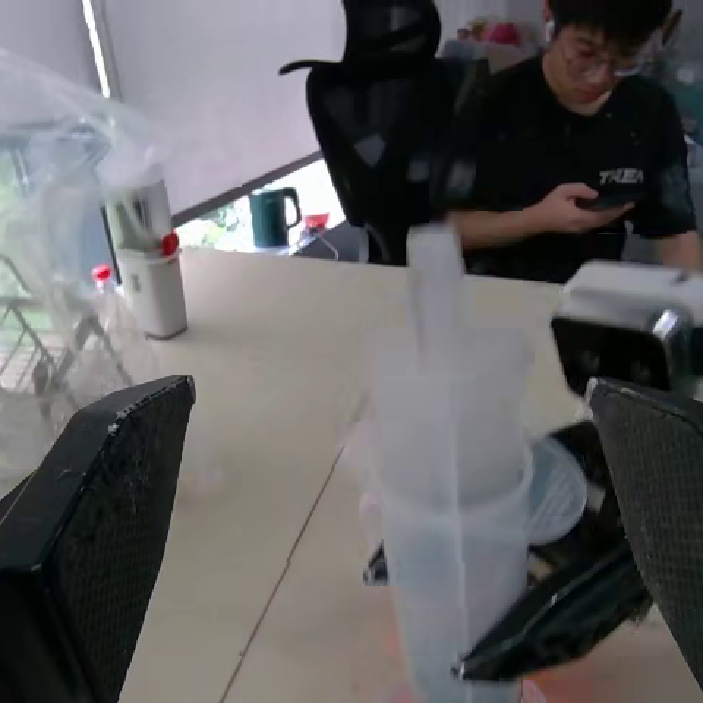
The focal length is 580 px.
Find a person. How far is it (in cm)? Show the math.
Position in the image: (568, 132)
Endpoints: (445, 150), (685, 132)
Apparent size = √((685 - 445)² + (150 - 132)²) = 241 px
Real size ≈ 43.5 cm
Depth = focal length · real size / apparent size = 580 · 43.5 / 241 = 104.7 cm
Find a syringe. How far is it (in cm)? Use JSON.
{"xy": [453, 484], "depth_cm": 13.9}
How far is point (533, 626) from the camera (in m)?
0.146
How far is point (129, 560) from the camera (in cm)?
7.3
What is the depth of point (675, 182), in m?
1.035
